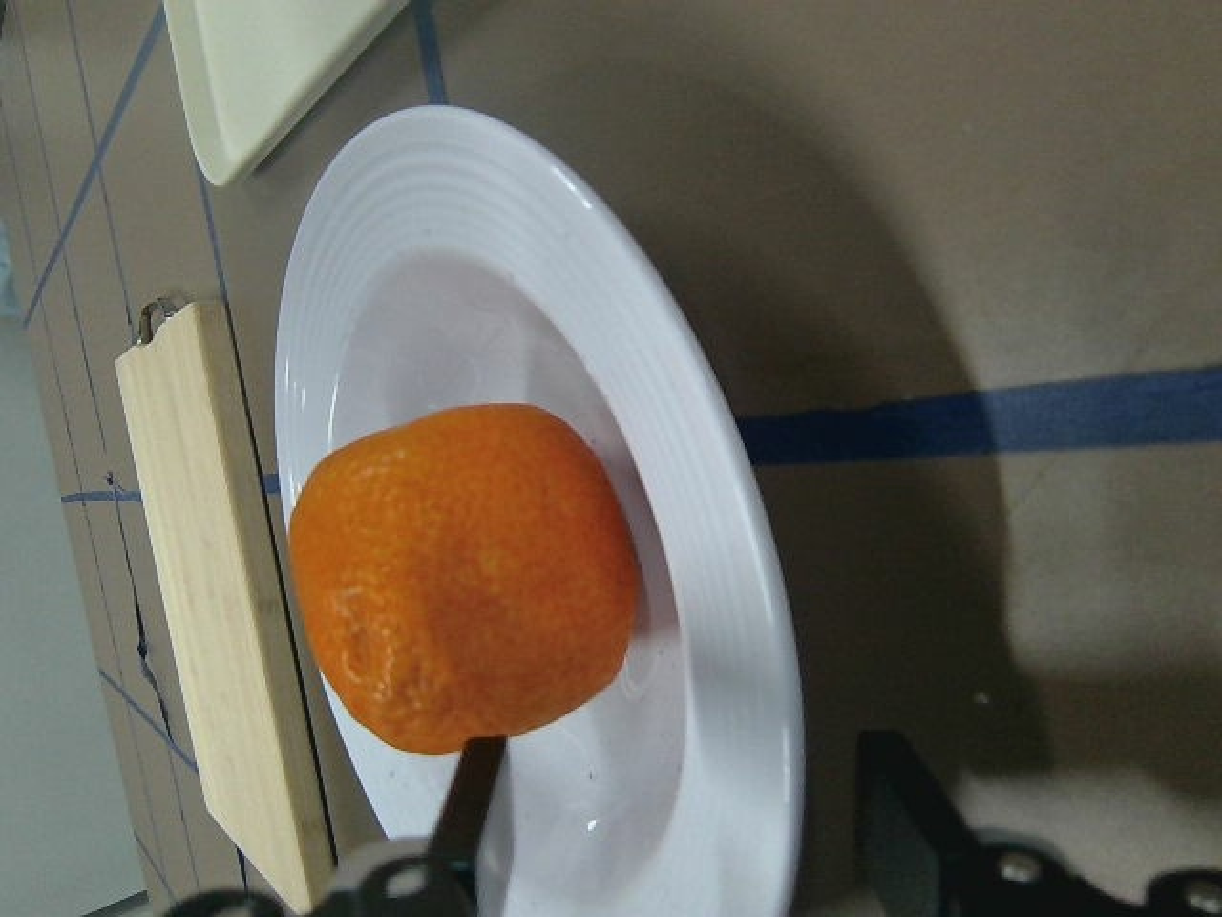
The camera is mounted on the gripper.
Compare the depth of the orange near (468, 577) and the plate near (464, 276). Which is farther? The plate
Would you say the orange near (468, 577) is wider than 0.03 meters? Yes
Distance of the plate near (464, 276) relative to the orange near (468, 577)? ~7.5 centimeters
